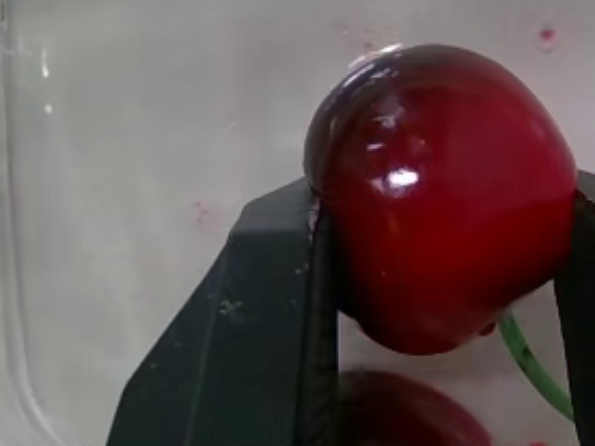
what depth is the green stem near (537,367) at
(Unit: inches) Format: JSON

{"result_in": 4.2}

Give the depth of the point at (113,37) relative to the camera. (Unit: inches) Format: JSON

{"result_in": 4.2}

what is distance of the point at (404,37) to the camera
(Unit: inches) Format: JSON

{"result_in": 4.0}

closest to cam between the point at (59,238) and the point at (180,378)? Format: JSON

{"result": "point at (180,378)"}

